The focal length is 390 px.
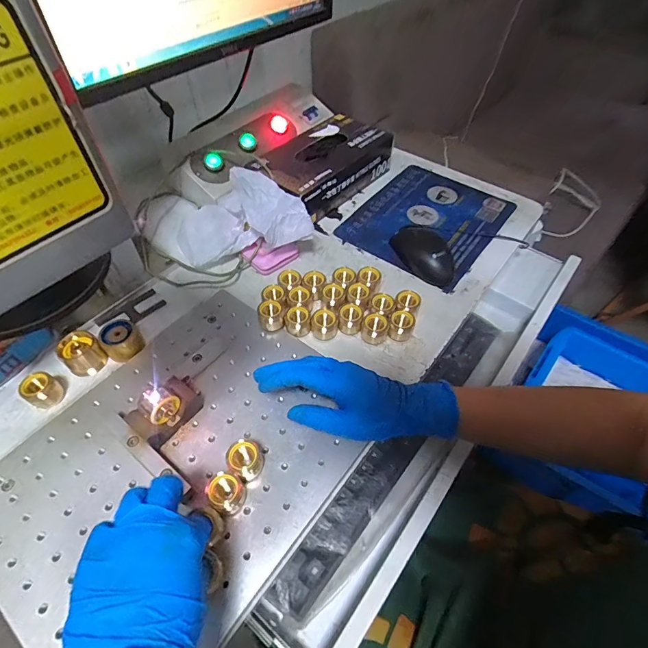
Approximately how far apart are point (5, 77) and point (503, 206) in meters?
0.647

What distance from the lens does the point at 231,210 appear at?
56.2 cm

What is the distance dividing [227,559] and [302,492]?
0.263ft

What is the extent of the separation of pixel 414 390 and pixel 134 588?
26.9 centimetres

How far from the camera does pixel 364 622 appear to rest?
0.340 m

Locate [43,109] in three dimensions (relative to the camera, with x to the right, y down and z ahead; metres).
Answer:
(-0.088, -0.067, 0.123)

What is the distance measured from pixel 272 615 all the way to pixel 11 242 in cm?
38.1

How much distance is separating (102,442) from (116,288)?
20.5 centimetres

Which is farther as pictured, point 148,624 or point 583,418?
point 583,418

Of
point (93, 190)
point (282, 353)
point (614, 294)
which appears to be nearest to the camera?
point (93, 190)

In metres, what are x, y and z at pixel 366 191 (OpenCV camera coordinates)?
(0.070, -0.220, 0.651)

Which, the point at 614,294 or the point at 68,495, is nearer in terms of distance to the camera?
the point at 68,495

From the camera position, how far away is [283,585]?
1.209ft

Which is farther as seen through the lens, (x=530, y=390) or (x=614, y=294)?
(x=614, y=294)

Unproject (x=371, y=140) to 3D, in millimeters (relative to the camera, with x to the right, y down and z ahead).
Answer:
(76, -293, 628)

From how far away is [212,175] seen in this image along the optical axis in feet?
1.976

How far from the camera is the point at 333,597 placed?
0.373 m

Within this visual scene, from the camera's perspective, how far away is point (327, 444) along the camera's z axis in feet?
1.280

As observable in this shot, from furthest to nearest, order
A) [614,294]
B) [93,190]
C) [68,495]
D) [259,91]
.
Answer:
[614,294] → [259,91] → [68,495] → [93,190]

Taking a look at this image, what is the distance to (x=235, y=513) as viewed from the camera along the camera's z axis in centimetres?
35.1

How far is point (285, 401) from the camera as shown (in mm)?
415

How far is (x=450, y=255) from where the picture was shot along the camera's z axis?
53.1 centimetres

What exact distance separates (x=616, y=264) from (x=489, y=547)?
4.699ft
